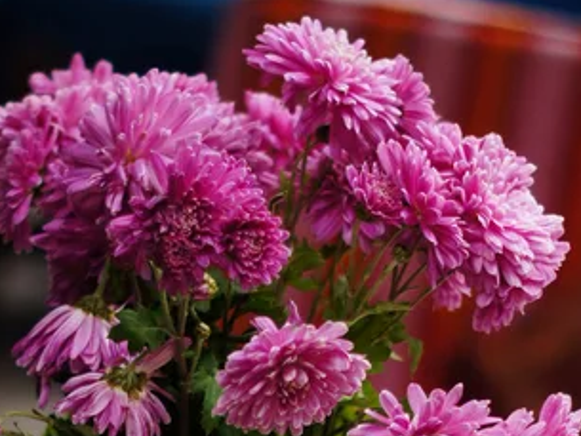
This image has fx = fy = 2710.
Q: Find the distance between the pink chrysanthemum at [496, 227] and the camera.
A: ~938 millimeters
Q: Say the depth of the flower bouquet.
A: ~973 millimeters
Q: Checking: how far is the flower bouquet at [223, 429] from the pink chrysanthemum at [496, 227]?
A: ~122 millimeters
